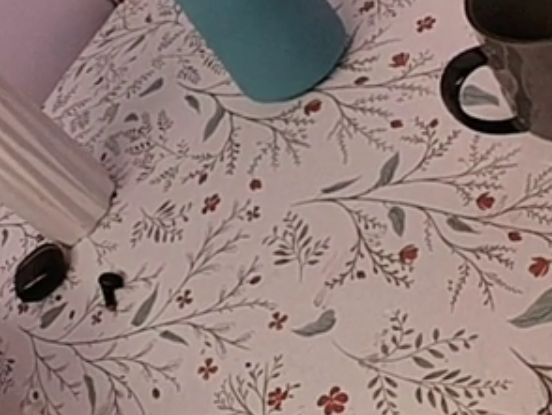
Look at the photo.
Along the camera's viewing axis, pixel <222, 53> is forty-seven centimetres out.
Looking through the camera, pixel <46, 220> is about fifty-two centimetres away.
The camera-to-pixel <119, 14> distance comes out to eighty-one centimetres.
